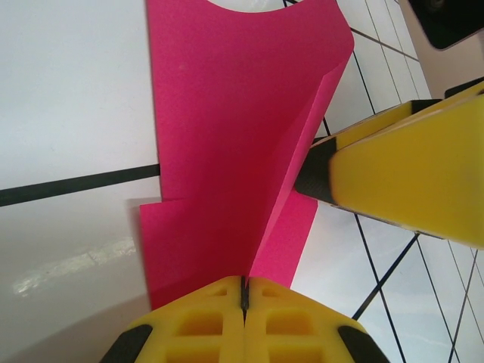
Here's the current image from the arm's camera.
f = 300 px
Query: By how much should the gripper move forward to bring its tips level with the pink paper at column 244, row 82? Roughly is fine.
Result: around 7 cm
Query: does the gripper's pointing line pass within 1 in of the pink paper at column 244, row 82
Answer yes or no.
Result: no
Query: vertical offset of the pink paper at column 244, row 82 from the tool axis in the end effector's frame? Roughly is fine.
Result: 5 cm up
